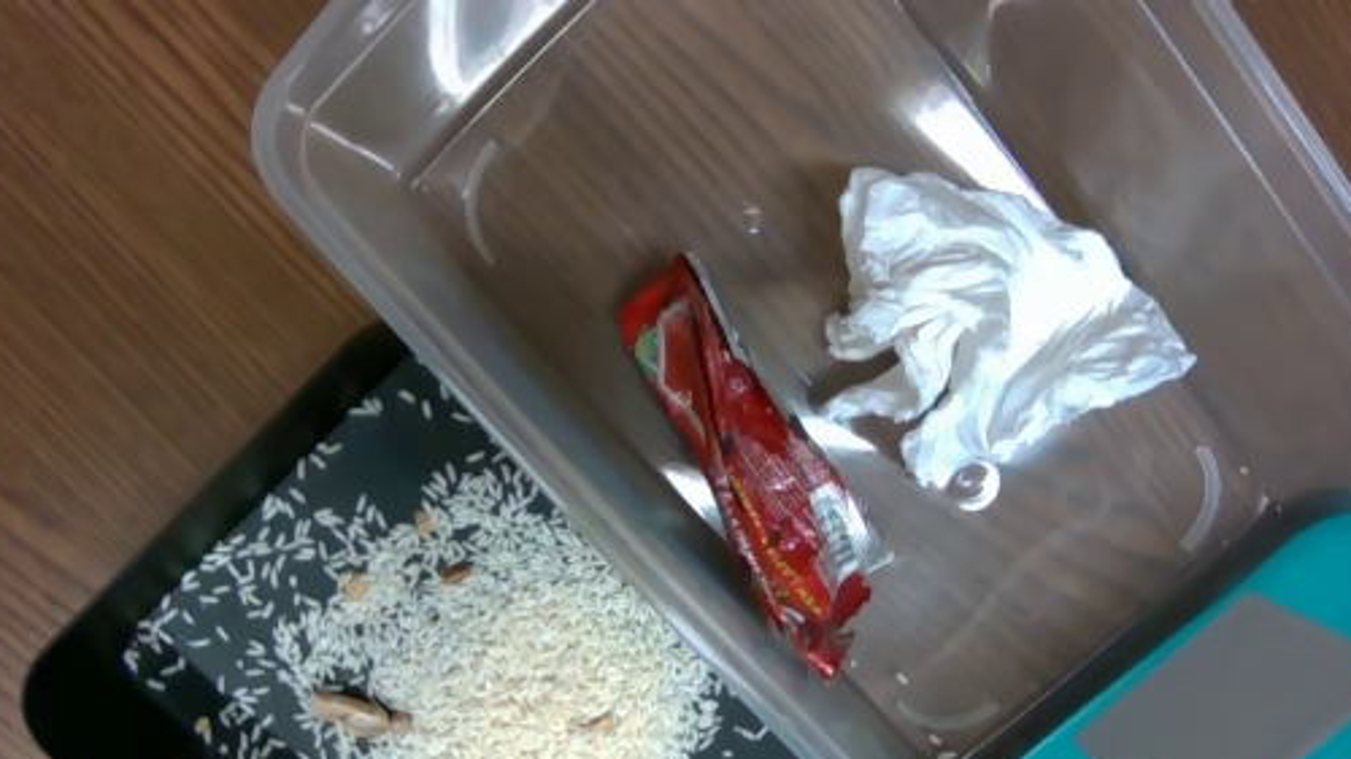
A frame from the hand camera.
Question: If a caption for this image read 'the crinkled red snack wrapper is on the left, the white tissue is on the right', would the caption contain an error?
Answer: No

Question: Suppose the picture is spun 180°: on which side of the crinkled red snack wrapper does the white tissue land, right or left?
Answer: Left

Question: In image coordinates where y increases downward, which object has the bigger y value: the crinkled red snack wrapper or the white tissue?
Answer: The crinkled red snack wrapper

